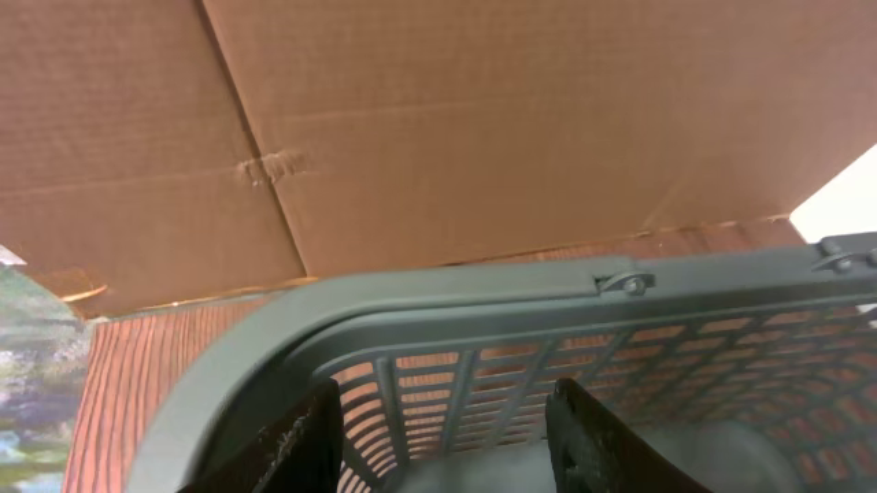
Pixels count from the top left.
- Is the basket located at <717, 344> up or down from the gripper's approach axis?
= down
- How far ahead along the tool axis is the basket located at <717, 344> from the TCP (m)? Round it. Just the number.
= 0.12
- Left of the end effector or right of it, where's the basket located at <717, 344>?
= right
